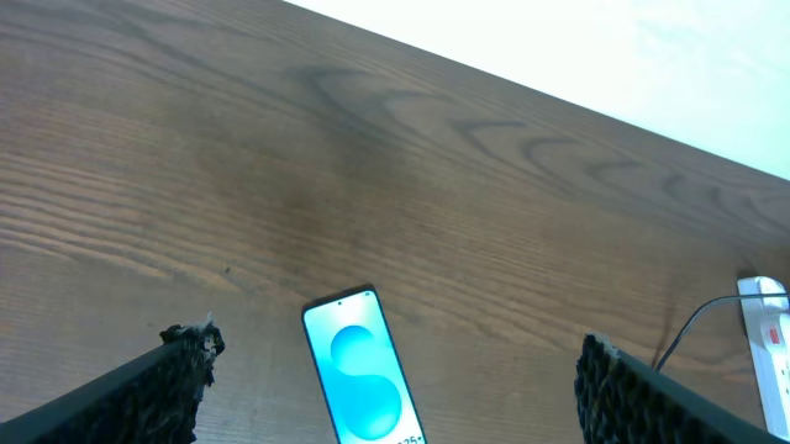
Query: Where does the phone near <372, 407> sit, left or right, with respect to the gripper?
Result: Left
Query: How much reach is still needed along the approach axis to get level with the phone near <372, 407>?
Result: About 7.1 inches
